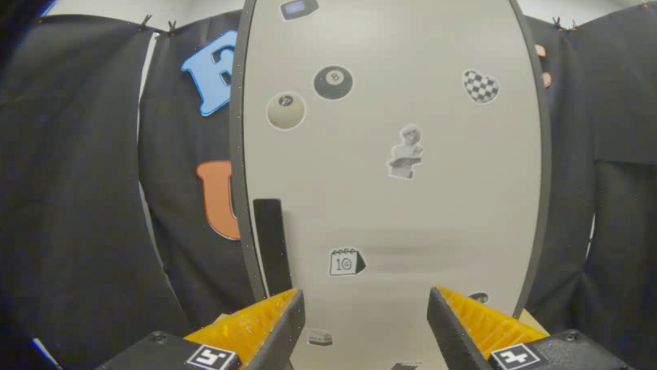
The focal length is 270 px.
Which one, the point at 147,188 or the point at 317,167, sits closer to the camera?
the point at 317,167

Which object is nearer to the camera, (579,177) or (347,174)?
(347,174)

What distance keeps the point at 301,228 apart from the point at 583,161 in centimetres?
112.5

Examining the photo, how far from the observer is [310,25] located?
274 mm

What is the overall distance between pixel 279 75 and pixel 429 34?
0.187m

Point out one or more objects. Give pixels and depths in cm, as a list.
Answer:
- dark vertical handle (270,245): 30.6 cm
- shoe cabinet (393,138): 27.7 cm

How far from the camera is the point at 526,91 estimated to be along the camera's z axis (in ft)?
0.783

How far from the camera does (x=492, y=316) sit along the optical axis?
90mm

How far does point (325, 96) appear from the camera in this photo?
0.928 ft

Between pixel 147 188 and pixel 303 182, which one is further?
pixel 147 188

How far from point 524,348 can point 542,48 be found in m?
1.188

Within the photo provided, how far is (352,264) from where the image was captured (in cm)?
30.5

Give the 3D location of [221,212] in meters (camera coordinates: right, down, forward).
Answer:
(-0.389, 0.107, 0.904)

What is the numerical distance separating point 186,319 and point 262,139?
1.195m

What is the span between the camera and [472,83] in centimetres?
25.2

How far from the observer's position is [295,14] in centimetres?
27.4

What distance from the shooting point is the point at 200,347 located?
0.069 m

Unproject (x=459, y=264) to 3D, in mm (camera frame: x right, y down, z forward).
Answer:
(159, 112, 284)
